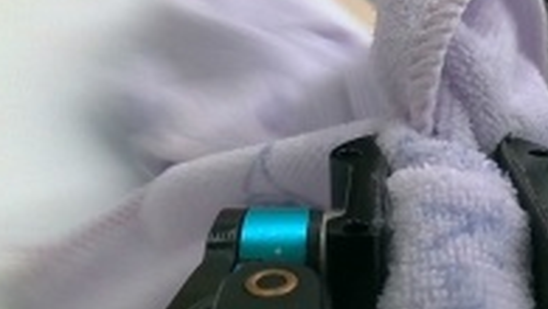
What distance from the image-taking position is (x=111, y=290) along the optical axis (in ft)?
0.560

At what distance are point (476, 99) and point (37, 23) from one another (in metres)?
0.215

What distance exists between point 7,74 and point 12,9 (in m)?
0.044

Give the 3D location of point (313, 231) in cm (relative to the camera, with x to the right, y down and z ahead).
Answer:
(0.6, 1.1, 8.6)

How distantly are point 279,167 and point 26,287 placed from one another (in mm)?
84

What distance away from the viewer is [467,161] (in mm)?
98

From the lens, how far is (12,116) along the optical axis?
229 mm

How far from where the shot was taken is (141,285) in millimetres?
168

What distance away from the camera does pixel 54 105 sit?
0.242 meters

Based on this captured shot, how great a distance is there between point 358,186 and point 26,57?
0.655 ft

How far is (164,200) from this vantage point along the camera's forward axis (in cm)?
16.2

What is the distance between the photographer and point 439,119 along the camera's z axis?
113mm

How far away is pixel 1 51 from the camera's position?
0.252 metres

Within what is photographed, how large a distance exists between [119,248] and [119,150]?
73 mm

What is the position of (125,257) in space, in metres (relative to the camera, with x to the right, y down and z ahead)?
(-0.038, 0.027, 0.171)

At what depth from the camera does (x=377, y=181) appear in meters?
0.094

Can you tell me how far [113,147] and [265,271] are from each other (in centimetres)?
17.3

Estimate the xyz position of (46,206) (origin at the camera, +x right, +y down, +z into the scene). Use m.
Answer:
(-0.070, 0.016, 0.206)
